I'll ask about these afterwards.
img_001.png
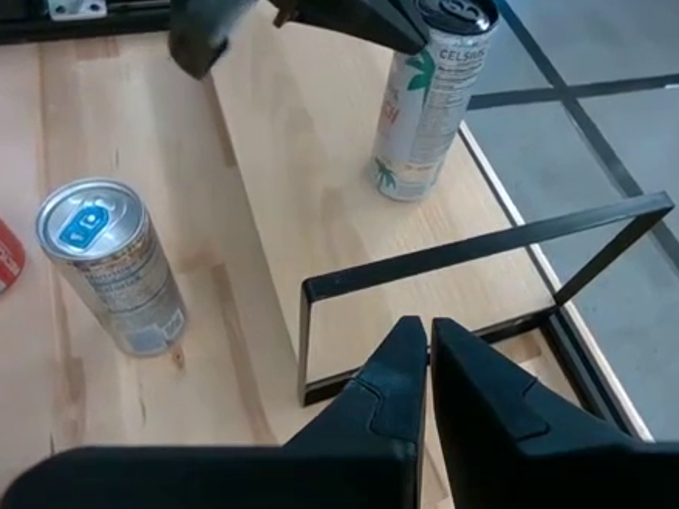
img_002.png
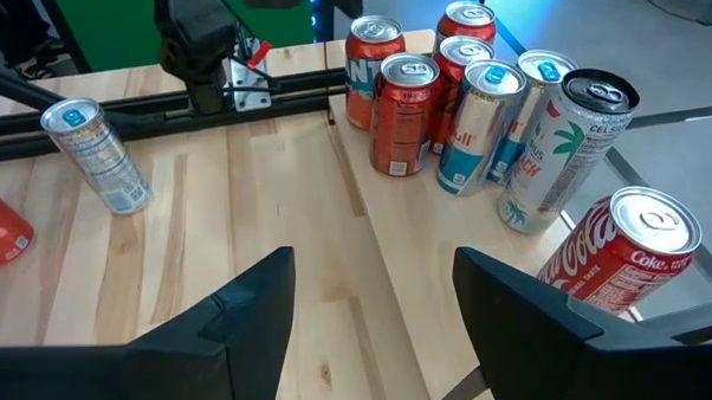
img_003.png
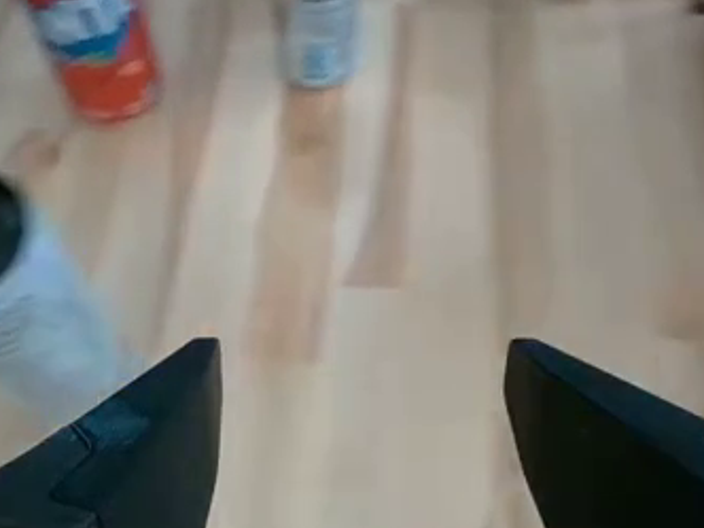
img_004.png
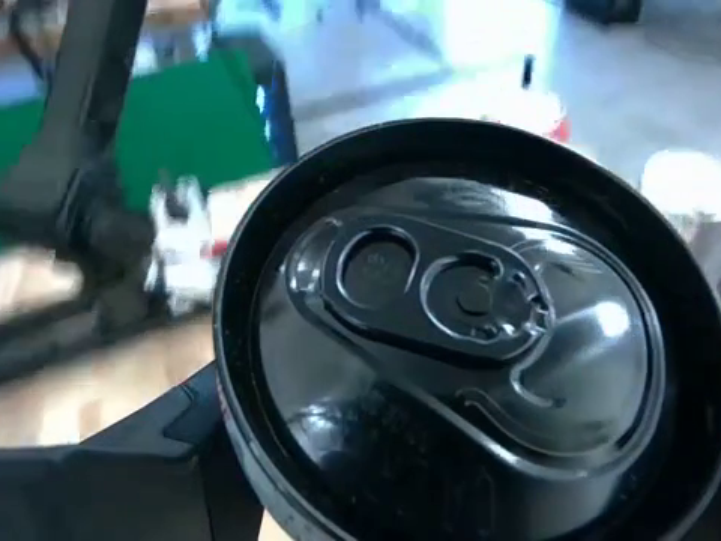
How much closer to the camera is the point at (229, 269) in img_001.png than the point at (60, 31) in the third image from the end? 87.8 cm
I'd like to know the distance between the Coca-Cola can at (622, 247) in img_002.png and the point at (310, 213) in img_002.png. 30.9 cm
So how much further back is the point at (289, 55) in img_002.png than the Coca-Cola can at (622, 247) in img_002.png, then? 42.4 cm
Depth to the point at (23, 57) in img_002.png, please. 177.3 cm
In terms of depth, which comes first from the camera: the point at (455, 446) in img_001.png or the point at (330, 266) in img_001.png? the point at (455, 446) in img_001.png
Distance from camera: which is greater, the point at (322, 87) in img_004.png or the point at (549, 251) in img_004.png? the point at (322, 87) in img_004.png
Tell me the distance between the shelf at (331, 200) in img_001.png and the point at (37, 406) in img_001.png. 24.4 cm
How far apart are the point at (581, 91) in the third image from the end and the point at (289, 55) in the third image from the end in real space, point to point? 51.0 cm
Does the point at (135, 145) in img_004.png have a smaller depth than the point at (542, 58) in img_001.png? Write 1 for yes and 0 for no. 1
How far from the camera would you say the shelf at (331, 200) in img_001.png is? 40.0 cm
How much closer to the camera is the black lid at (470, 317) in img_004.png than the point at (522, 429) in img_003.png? 4.2 cm
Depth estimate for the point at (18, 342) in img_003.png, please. 23.7 cm
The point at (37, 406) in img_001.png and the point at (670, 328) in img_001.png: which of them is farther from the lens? the point at (670, 328) in img_001.png
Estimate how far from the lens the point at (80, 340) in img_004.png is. 42.1 cm
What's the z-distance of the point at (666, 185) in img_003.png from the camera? 42.9 cm
